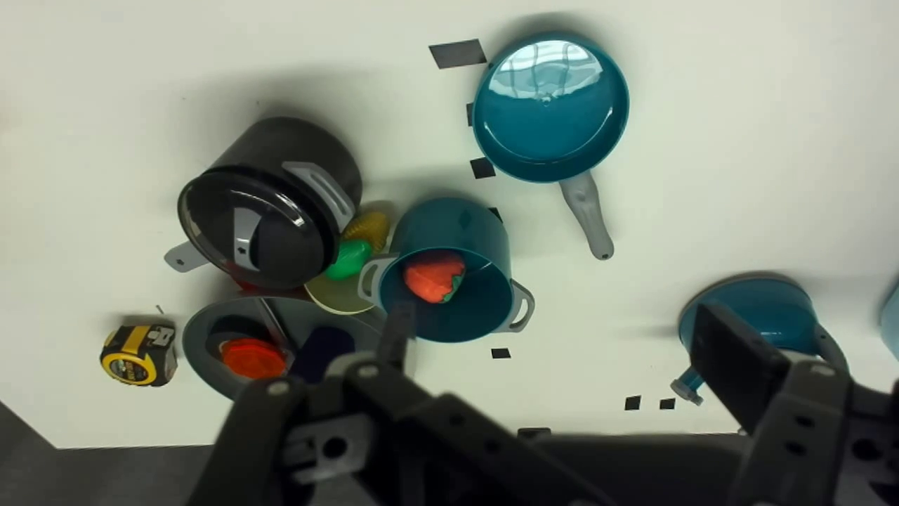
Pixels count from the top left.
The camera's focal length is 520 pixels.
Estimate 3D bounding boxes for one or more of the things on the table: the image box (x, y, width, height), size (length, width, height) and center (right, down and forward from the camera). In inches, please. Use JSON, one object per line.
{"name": "black pot", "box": [178, 117, 184, 173], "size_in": [5.2, 4.2, 4.0], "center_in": [-5.2, -1.8, 16.1]}
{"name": "teal frying pan", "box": [472, 33, 157, 227], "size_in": [7.3, 4.4, 1.0], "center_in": [4.1, -3.3, 16.1]}

